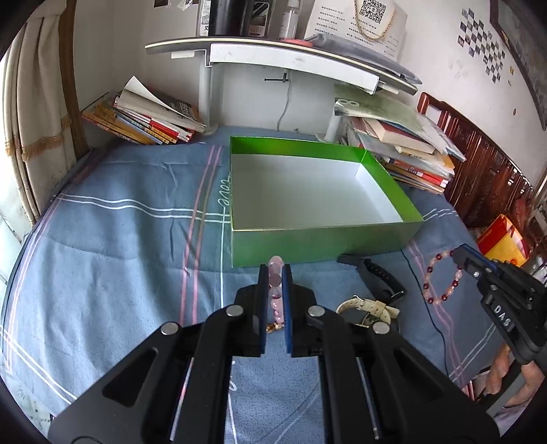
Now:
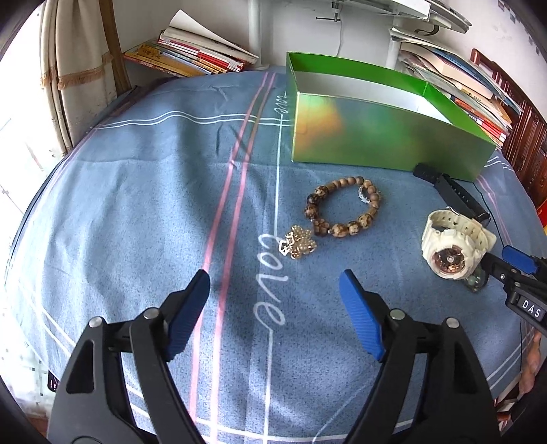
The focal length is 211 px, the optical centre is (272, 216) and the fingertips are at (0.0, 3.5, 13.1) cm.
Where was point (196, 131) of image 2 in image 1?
[152, 227]
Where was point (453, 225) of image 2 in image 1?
[360, 306]
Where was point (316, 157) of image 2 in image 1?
[251, 262]
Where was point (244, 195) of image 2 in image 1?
[198, 301]
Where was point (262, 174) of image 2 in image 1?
[209, 280]
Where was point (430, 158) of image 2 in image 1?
[358, 240]
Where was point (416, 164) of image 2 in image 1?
[342, 251]
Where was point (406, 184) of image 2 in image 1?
[329, 274]
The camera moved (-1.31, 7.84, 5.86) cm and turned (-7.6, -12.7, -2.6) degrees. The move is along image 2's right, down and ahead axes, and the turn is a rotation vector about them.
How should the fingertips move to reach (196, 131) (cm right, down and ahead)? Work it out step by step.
Match in image 1: (152, 227)
Lens distortion: too large to triangulate
Depth by eye: about 23.5 cm
Right of the camera: about -9.5 cm
Down from the camera: about -10.6 cm
From the fingertips = (right, down, depth) - fingertips = (-9.5, -10.6, 23.5) - (0.0, 3.5, 13.1) = (-9.5, -14.1, 10.4) cm
Between the fingers? no
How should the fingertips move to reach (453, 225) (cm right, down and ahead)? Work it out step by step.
Match in image 1: (360, 306)
Lens distortion: too large to triangulate
Depth by eye: about 13.9 cm
Right of the camera: about 16.4 cm
Down from the camera: about 0.8 cm
From the fingertips = (right, down, depth) - fingertips = (16.4, 0.8, 13.9) - (0.0, 3.5, 13.1) = (16.4, -2.7, 0.8) cm
Between the fingers? no
